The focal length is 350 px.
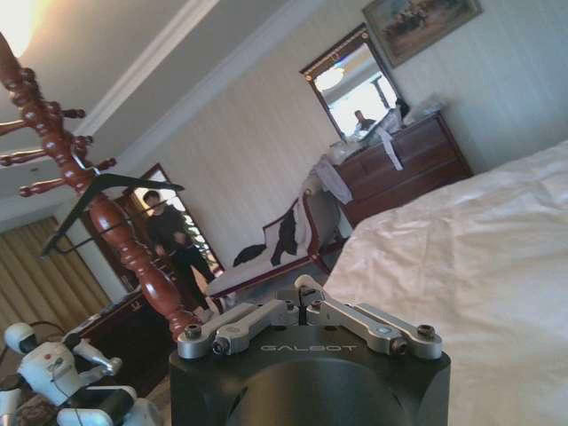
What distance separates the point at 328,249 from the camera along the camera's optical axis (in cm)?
406.4

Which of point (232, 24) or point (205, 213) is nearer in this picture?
point (232, 24)

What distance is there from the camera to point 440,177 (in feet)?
9.650

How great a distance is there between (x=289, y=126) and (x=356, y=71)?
897 millimetres

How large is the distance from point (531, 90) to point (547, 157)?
208.9 centimetres

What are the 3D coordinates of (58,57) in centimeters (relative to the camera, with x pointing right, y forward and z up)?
(-162.6, 253.5, 116.7)

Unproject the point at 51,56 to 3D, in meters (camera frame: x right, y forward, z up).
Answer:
(-1.644, 2.483, 1.150)

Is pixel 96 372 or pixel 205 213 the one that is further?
pixel 205 213

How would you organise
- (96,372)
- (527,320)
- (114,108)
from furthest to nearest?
(114,108) → (96,372) → (527,320)

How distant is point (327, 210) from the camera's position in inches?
139.77

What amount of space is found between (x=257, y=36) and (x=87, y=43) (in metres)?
1.707

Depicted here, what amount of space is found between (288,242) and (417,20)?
7.670 feet

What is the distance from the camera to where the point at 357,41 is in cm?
325.6

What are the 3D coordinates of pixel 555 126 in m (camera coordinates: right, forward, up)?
(2.319, 2.894, 0.751)

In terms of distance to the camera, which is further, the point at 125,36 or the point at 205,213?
the point at 205,213

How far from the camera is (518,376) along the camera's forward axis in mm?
528

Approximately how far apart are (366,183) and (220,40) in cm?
196.2

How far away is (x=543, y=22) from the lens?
8.911 feet

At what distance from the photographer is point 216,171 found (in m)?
4.438

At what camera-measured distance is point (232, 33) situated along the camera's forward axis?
3.334 m

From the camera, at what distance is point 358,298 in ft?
3.432

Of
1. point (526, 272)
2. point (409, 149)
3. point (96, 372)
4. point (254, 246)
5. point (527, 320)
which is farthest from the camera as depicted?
point (254, 246)

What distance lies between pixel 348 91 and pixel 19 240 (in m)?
4.653
